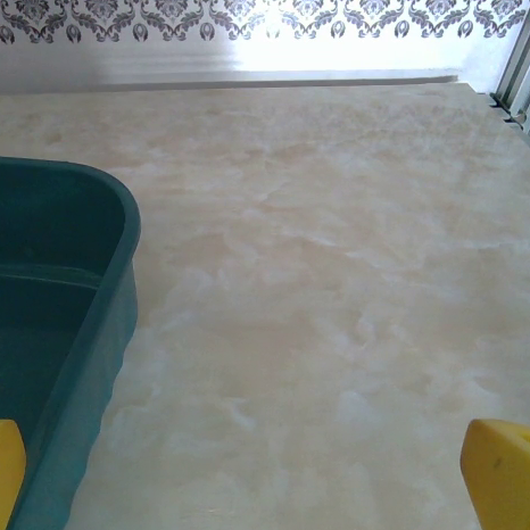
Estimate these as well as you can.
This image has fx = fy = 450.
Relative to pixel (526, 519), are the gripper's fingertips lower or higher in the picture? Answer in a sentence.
The gripper's fingertips are higher in the picture.
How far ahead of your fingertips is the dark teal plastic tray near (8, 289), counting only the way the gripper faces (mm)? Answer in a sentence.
Only counting the approach direction, the dark teal plastic tray near (8, 289) is forward of the fingertip plane by 134 mm.
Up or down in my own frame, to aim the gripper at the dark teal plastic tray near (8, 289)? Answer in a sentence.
In the tool frame, pointing straight at the dark teal plastic tray near (8, 289) requires the gripper to move down.
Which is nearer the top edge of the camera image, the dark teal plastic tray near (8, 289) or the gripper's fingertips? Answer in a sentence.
The dark teal plastic tray near (8, 289) is closer to the top edge than the gripper's fingertips.
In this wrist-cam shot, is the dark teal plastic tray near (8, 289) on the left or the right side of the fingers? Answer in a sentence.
To line up with the dark teal plastic tray near (8, 289), the gripper must shift left.
